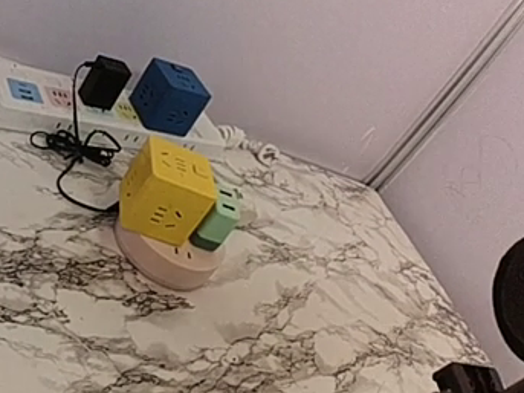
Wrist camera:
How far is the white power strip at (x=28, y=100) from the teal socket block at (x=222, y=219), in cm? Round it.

22 centimetres

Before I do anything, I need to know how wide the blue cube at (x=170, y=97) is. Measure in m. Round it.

0.08 metres

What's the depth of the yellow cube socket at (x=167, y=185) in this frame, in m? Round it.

0.40 metres

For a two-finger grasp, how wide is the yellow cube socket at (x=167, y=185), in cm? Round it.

7 centimetres

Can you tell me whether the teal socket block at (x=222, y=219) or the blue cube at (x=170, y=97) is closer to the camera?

the teal socket block

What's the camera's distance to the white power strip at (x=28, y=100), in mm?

472 millimetres

